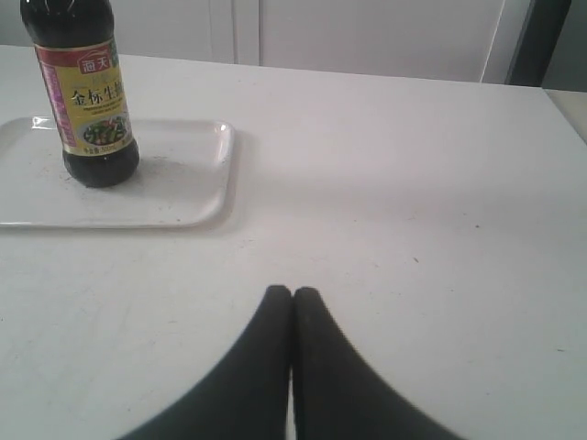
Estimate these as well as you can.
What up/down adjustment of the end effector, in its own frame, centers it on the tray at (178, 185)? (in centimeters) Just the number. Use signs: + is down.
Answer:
7
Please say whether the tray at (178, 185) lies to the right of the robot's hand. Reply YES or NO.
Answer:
NO
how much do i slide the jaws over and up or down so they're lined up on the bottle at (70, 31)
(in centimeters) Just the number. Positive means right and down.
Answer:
[-17, -7]
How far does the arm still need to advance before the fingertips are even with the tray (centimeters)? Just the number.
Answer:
32
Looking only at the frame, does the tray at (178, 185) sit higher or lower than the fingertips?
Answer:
higher
